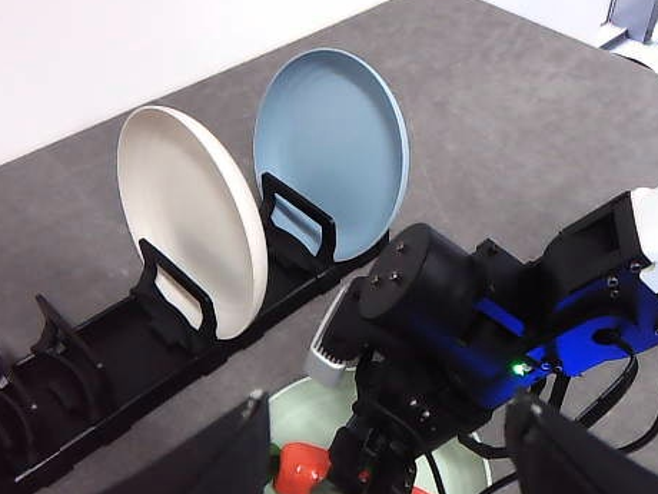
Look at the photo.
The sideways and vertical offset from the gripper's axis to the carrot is 69 millimetres left and 232 millimetres down.
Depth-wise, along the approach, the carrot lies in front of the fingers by 292 millimetres.
